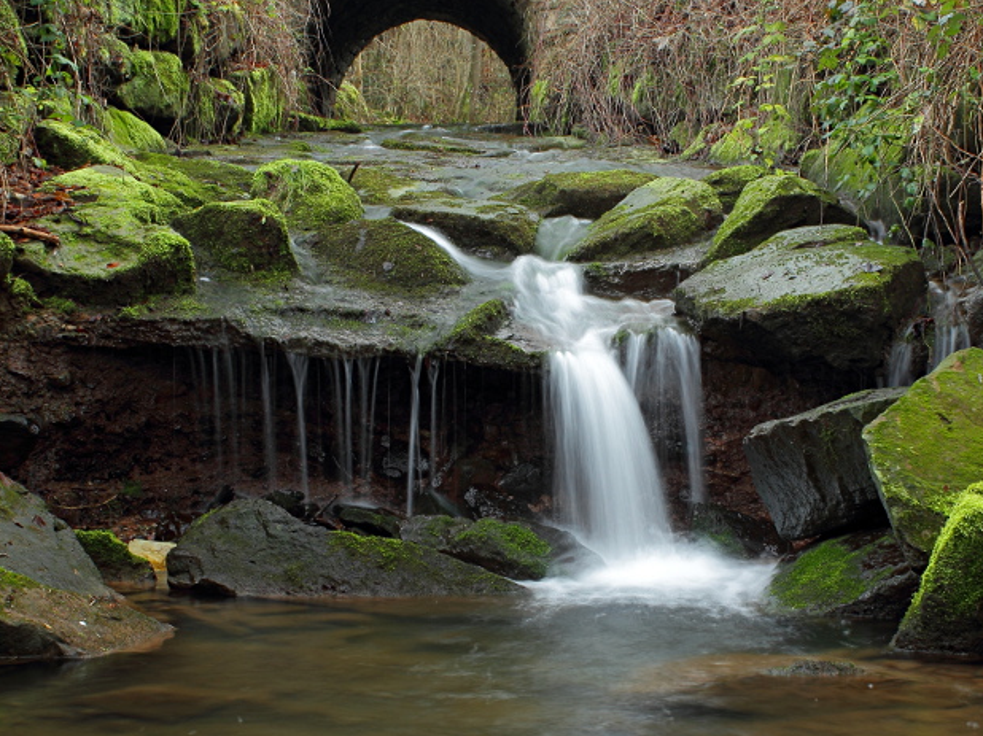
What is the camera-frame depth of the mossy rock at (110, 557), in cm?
513.7
